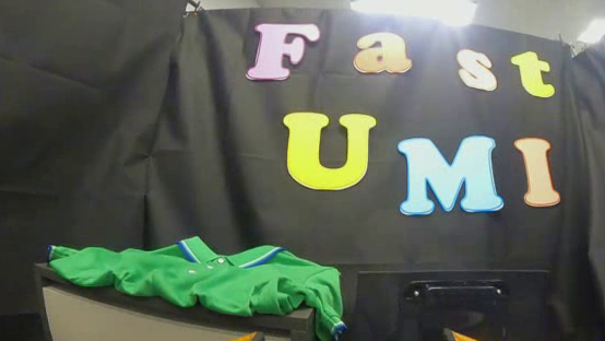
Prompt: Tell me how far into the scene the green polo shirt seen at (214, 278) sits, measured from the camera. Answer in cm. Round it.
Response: Estimated at 38 centimetres.

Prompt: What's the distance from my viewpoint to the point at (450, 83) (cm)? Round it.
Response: Somewhere near 127 centimetres.

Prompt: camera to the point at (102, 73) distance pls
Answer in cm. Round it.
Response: Somewhere near 99 centimetres.

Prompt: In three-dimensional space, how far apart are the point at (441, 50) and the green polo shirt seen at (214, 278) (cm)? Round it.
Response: Approximately 136 centimetres.

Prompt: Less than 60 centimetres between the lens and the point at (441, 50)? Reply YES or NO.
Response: NO.

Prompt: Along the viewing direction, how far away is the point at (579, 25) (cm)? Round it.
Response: Looks like 242 centimetres.

